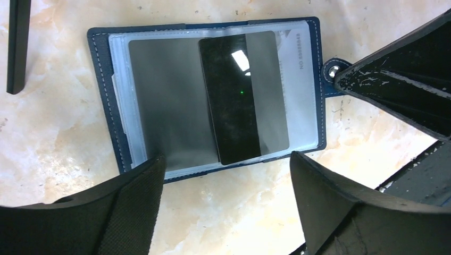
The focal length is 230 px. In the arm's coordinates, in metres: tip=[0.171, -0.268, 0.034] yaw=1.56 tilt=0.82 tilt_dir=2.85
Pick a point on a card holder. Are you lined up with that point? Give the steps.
Card holder: pixel (100, 35)
Going straight down, the gripper lands at: (224, 153)
Offset right in the picture ~ -0.076 m
Offset up in the picture ~ 0.074 m
Picture right, in the arm's axes = (cos(yaw), sin(yaw)) = (cos(1.56), sin(1.56)) = (0.011, 1.000)
Picture up, in the arm's axes = (-sin(yaw), cos(yaw)) = (-1.000, 0.011)
Move = offset right * picture right + offset up * picture up = -0.076 * (0.011, 1.000) + 0.074 * (-1.000, 0.011) = (-0.075, -0.075) m
Target = tip + move = (0.171, -0.268) + (-0.075, -0.075) = (0.096, -0.343) m
Distance to move = sqrt((-0.075)**2 + (-0.075)**2) = 0.106 m
Lined up (within 0.02 m)? 0.106 >= 0.02, so no
